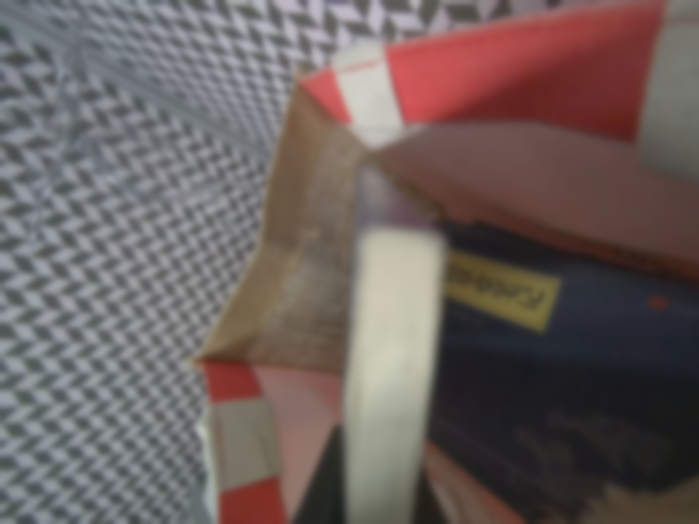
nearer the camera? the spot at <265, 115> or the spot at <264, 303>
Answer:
the spot at <264, 303>
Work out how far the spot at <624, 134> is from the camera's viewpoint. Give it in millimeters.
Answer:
84 mm
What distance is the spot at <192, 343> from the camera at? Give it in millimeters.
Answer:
618 mm
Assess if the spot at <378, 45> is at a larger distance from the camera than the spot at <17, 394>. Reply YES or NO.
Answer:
NO
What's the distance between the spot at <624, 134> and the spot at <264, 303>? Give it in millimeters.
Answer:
152 mm
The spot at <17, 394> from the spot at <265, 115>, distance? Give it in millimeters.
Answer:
579 mm
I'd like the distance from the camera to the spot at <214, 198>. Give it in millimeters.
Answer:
612 mm
